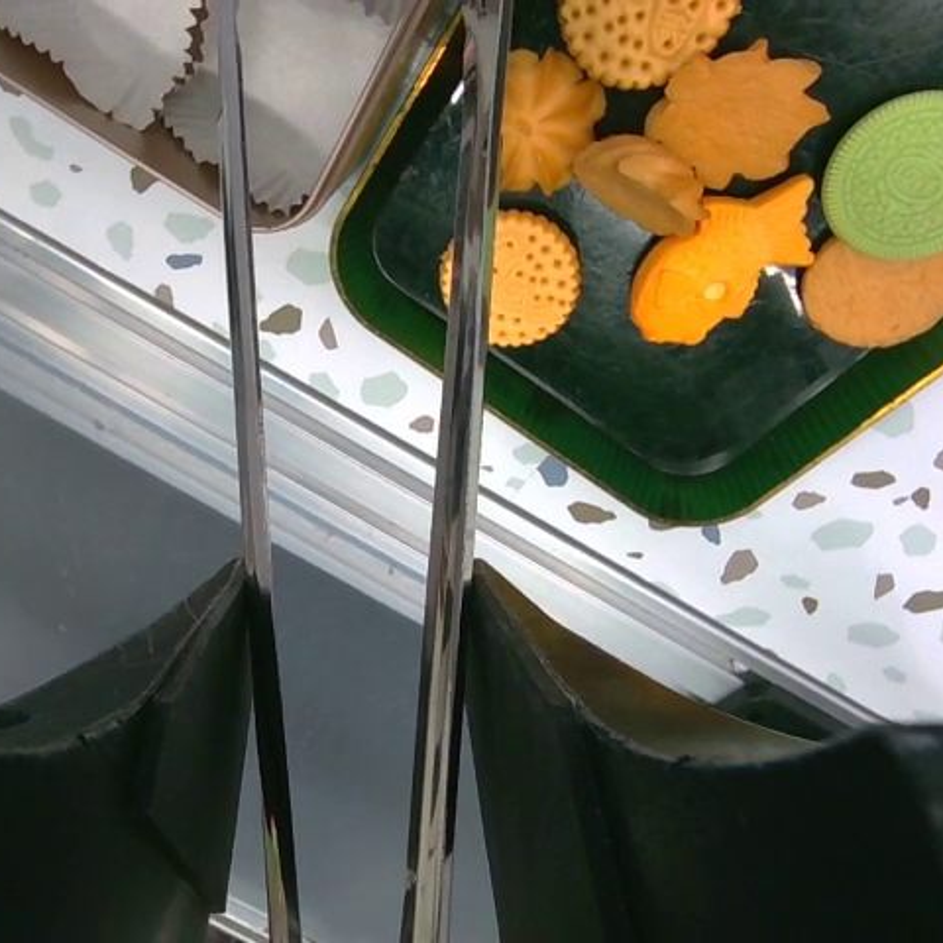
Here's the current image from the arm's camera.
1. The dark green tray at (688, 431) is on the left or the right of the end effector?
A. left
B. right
B. right
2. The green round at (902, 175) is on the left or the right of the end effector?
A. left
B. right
B. right
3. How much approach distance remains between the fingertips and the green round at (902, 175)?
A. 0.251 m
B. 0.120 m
B. 0.120 m
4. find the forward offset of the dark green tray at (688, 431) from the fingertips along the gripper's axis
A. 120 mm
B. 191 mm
A. 120 mm
